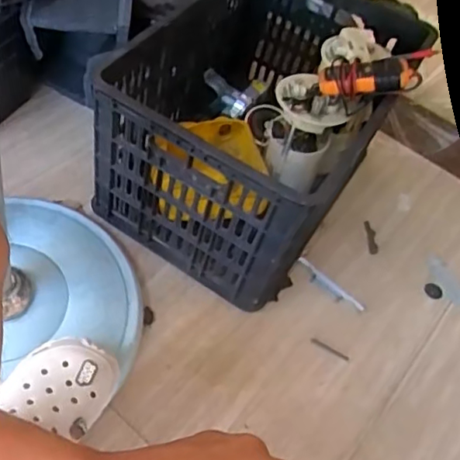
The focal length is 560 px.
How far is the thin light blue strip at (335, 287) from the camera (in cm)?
89.9
